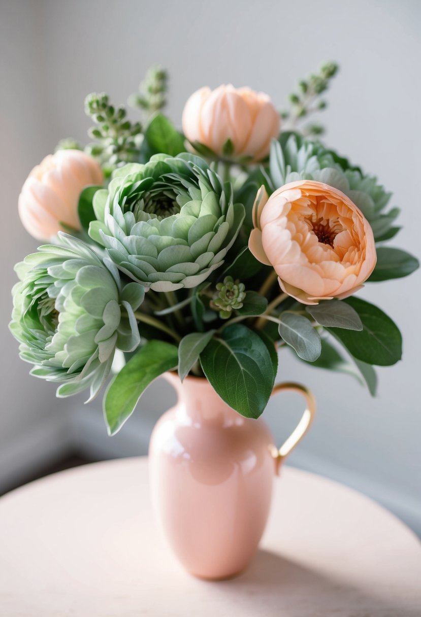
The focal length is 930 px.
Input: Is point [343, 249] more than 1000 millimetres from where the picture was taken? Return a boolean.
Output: False
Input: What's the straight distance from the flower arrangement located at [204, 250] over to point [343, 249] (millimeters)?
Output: Approximately 98 millimetres
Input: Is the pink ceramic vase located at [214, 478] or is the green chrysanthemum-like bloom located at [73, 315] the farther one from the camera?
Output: The pink ceramic vase
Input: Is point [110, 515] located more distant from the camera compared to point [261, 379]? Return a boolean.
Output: True
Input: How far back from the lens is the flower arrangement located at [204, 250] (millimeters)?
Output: Approximately 661 millimetres
